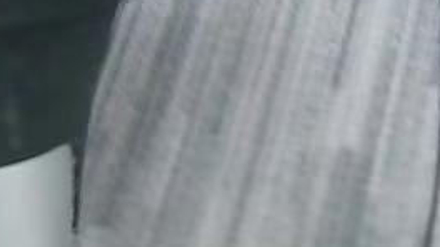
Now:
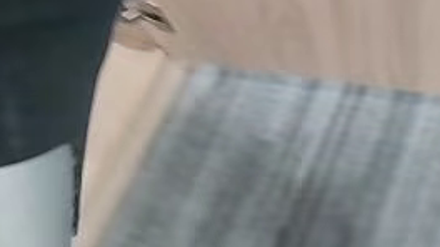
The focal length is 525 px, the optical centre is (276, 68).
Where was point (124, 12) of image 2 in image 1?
out of view
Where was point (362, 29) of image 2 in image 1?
out of view
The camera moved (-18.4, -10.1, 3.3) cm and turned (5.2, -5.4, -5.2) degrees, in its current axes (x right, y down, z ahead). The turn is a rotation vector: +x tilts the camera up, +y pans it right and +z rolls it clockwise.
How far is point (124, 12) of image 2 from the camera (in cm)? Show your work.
Match in image 1: out of view, so can't triangulate
Depth by eye ≈ 56.3 cm
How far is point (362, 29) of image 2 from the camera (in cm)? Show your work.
Match in image 1: out of view, so can't triangulate
Depth by eye ≈ 49.1 cm
